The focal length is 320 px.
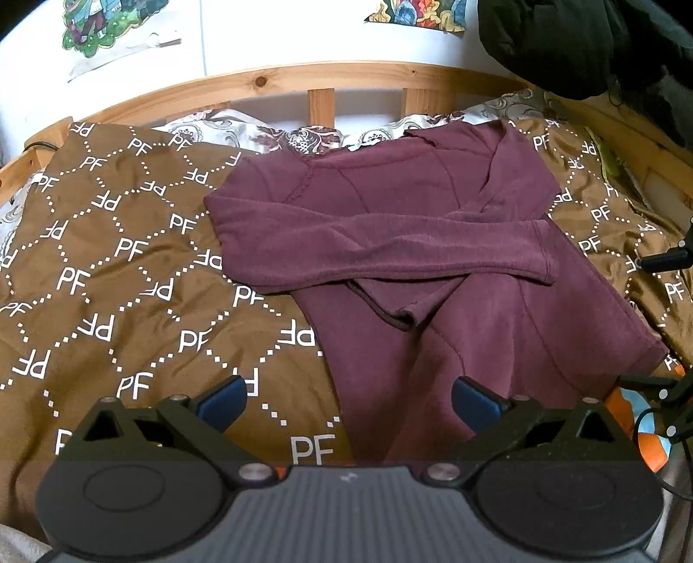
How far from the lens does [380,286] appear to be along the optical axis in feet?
1.006

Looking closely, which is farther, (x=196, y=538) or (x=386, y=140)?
(x=386, y=140)

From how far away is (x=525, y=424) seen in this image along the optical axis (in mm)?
76

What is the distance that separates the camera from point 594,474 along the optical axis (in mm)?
47

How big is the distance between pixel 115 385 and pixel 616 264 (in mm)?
558

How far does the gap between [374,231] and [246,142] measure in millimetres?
290

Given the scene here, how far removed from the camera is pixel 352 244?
12.95 inches

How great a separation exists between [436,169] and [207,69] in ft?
1.496

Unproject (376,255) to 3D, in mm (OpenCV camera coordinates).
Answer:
(27, -45, 317)

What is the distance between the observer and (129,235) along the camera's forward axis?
27.9 centimetres

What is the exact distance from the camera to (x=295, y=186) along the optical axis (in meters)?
0.377

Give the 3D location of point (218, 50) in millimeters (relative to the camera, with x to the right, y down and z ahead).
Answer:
(-239, -459, 419)

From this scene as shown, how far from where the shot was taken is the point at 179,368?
0.784ft

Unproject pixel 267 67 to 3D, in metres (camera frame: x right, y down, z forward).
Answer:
(-0.140, -0.401, 0.432)

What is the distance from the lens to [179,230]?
327mm

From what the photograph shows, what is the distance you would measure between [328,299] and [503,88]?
0.646 metres

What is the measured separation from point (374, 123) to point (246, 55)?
28.9 centimetres

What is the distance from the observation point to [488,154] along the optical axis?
422 millimetres

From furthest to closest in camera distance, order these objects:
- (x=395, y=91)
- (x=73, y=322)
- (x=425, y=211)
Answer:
(x=395, y=91), (x=425, y=211), (x=73, y=322)

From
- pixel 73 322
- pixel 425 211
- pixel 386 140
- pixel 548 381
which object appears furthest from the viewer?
pixel 386 140

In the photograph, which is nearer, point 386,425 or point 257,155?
point 386,425

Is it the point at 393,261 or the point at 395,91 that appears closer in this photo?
the point at 393,261

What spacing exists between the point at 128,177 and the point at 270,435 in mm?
341
